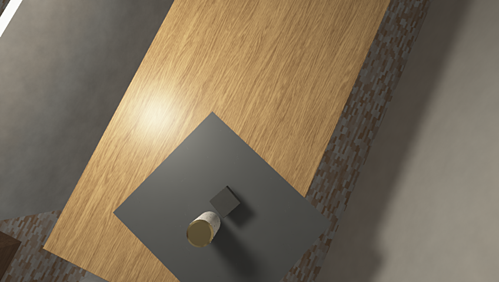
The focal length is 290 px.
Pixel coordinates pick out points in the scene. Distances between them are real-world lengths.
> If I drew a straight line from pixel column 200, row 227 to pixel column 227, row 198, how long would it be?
0.107 m.
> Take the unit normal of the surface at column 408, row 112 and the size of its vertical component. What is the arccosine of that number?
90 deg.
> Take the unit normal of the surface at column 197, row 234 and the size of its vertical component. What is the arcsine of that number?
90 deg.
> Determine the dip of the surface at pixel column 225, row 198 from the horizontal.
0 deg.
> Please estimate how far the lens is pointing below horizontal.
83 deg.
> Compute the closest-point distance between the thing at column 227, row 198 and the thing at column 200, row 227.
0.013 m.
